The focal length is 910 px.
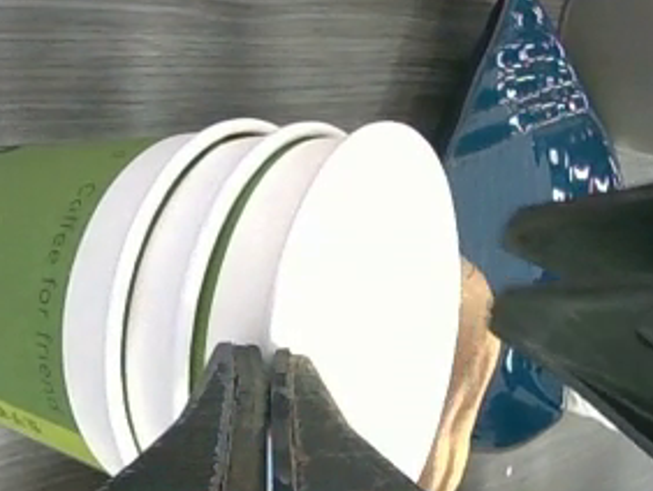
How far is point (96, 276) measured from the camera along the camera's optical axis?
0.536 feet

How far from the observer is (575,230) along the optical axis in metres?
0.26

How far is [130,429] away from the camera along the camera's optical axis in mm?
163

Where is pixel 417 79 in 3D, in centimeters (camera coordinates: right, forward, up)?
(3.9, 39.3, 7.1)

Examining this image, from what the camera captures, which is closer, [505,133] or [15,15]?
[15,15]

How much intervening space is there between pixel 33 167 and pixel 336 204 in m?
0.08

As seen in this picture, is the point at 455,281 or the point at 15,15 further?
the point at 15,15

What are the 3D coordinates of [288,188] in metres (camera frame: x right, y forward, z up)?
(-0.007, 0.159, 0.010)

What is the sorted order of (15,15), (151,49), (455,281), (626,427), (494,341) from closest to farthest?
(455,281)
(626,427)
(15,15)
(151,49)
(494,341)

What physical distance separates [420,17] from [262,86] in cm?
8.8

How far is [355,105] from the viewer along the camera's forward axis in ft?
1.22

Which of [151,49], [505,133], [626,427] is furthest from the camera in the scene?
[505,133]

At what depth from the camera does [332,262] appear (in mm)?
161

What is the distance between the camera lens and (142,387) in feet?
0.52

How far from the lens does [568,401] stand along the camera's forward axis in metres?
0.47

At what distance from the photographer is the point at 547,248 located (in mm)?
264

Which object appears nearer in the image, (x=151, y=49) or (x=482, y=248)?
(x=151, y=49)

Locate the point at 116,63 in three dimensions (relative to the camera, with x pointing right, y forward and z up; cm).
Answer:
(-6.9, 29.7, 6.0)

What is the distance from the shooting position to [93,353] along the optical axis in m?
0.16

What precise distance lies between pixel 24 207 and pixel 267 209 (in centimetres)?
6.3

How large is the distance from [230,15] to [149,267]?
7.24 inches

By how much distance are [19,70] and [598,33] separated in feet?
0.93

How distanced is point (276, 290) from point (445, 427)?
191 millimetres
